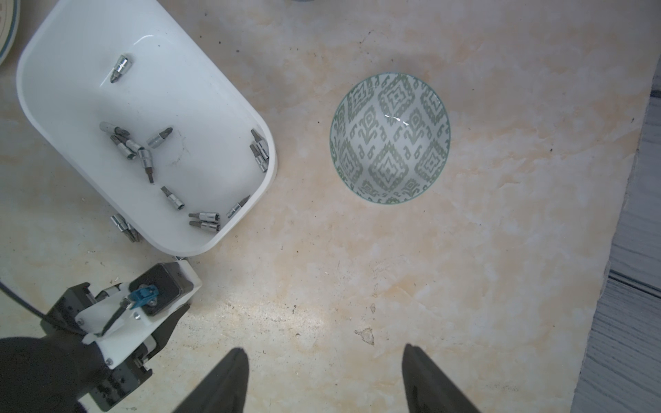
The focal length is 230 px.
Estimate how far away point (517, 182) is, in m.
0.28
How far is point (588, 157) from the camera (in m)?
0.28
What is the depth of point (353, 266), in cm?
29.9
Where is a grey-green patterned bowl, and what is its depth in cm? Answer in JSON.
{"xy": [391, 122], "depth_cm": 26.8}
